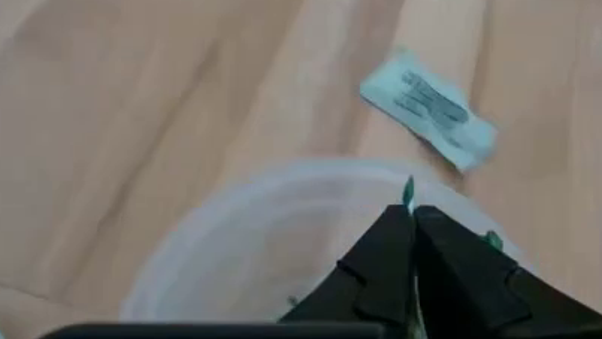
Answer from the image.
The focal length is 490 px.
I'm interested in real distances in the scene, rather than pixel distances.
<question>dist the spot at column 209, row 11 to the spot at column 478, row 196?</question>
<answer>14.1 centimetres</answer>
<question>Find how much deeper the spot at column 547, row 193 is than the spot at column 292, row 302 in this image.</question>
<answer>3.4 centimetres</answer>
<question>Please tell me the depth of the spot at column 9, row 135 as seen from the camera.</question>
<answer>17.9 centimetres</answer>
